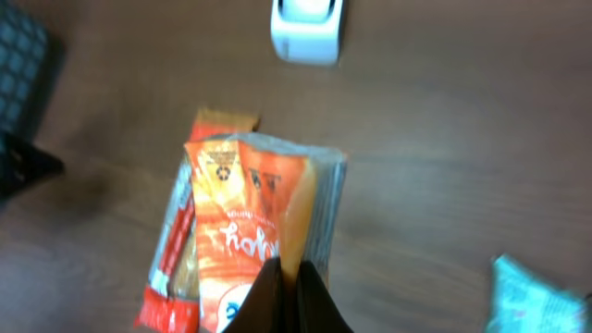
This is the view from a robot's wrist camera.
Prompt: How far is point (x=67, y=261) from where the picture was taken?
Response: around 467 mm

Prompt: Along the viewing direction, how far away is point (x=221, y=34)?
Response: around 484 mm

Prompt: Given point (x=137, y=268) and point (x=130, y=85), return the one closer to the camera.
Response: point (x=137, y=268)

